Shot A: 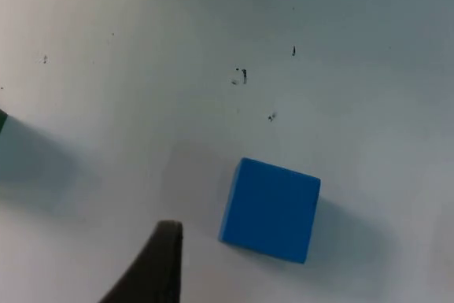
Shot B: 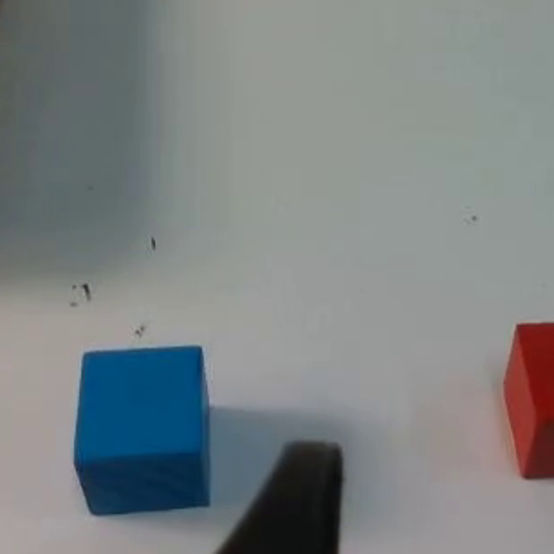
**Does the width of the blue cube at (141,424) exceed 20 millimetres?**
yes

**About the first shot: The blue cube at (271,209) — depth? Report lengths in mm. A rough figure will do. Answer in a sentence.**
It's 278 millimetres away.

